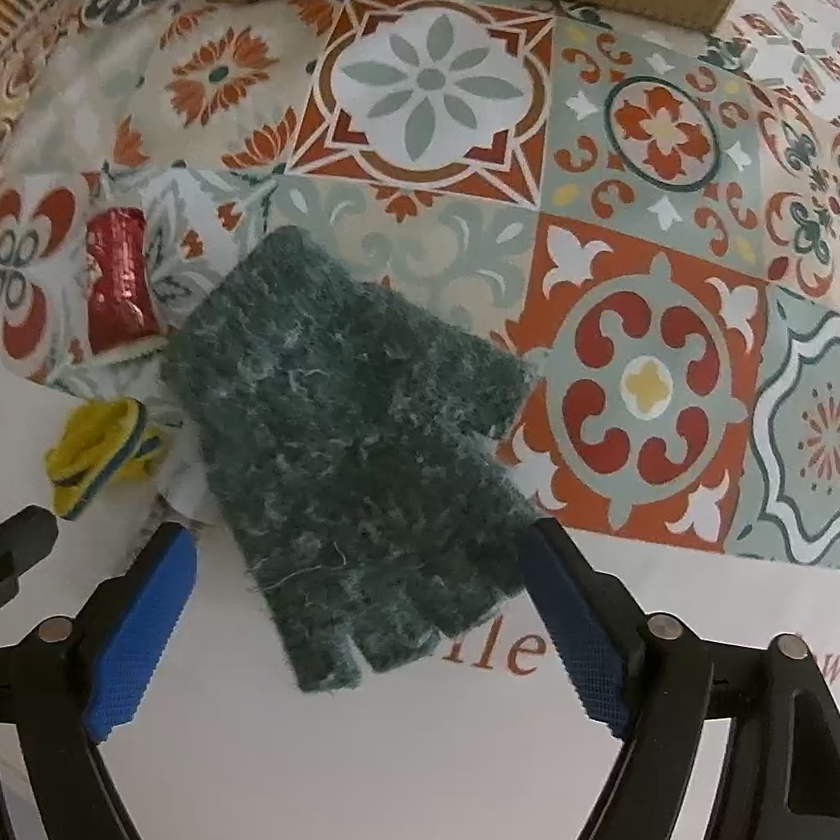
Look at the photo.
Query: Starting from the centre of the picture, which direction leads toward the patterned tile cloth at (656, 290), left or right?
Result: Right.
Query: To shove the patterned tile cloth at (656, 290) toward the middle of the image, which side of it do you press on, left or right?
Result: Right.
